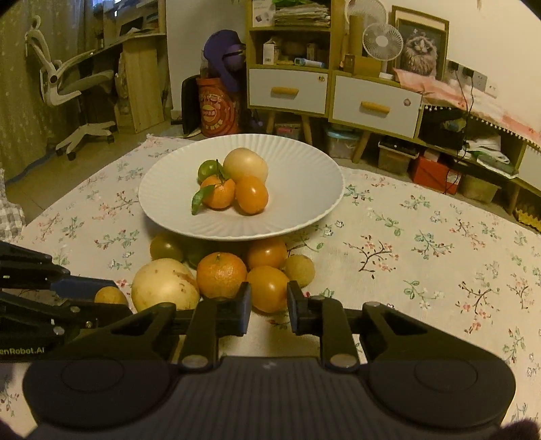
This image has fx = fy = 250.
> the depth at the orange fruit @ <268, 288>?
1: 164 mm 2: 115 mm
1
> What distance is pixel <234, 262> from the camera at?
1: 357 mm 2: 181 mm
2
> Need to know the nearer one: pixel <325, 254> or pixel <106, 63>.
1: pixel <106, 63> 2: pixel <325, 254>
2
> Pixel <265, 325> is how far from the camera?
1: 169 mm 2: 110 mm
1
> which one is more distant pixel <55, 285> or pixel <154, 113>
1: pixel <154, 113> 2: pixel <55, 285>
1
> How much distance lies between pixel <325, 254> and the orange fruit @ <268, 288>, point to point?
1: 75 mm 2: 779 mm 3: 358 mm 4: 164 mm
1
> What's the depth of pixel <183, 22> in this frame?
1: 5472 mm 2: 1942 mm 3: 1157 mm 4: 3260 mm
3
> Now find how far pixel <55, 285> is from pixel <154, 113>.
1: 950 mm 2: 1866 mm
2
